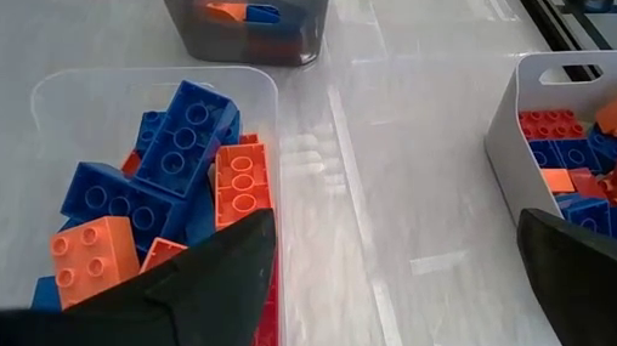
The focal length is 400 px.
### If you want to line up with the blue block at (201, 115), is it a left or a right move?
Left!

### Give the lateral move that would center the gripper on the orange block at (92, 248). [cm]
Best guess: 14.4 centimetres to the left.

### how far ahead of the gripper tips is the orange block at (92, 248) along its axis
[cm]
Something like 7.4 centimetres.

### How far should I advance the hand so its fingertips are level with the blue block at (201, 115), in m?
I'd say 0.141 metres.

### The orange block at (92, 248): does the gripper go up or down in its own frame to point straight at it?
Shift down.

